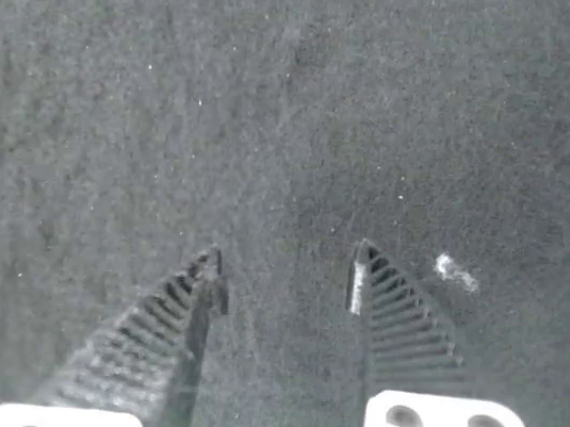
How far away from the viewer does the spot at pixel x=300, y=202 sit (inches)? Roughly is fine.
6 inches
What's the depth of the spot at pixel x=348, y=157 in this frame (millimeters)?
146 millimeters
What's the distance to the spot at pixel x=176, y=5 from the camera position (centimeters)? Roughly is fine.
14 centimeters
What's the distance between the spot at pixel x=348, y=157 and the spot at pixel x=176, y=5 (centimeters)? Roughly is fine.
7 centimeters
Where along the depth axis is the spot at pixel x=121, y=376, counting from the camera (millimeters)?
87 millimeters
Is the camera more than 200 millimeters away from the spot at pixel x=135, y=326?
No
